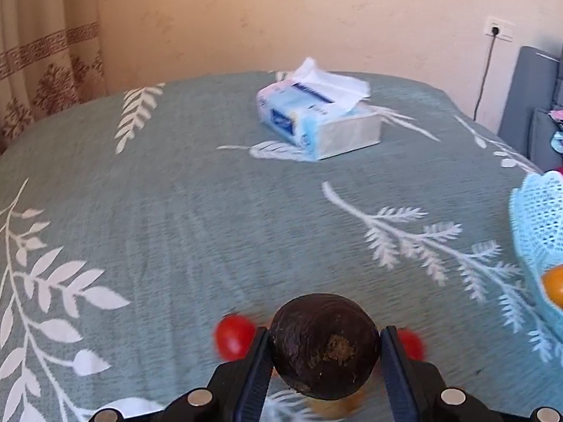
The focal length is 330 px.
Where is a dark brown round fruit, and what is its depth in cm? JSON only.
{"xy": [325, 343], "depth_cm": 10.6}
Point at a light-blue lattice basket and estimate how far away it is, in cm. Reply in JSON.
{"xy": [561, 221], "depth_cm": 26.2}
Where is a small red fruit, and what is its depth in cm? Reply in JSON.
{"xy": [234, 333], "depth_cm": 16.5}
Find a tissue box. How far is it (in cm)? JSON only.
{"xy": [292, 108], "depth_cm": 31.9}
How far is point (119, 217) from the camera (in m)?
0.241
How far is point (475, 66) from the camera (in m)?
1.142
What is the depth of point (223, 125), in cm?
36.3
